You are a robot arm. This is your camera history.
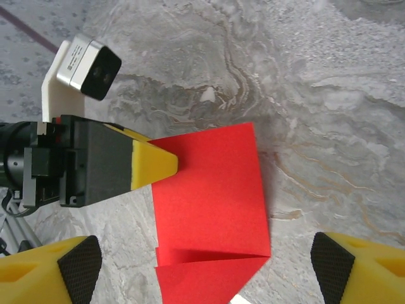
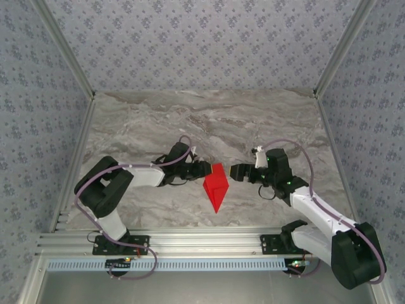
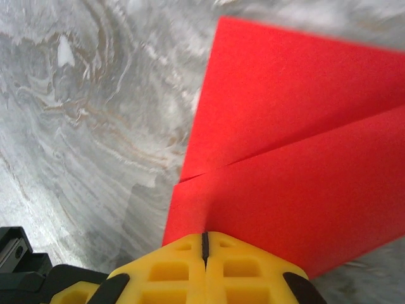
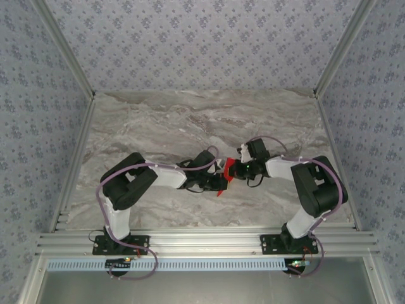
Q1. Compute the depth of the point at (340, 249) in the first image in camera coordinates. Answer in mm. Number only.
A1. 76

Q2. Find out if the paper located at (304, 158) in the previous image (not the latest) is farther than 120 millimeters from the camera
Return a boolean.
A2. False

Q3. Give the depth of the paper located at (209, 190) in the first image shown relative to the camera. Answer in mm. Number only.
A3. 191

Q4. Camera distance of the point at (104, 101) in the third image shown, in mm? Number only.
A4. 126

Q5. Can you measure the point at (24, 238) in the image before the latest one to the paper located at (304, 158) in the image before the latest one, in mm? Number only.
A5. 154

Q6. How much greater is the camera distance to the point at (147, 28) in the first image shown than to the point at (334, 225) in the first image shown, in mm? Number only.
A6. 243

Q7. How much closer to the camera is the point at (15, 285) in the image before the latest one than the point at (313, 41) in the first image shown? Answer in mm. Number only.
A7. 102

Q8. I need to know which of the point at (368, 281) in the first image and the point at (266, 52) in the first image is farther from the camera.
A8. point at (266, 52) in the first image

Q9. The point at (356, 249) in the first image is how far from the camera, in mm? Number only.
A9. 73

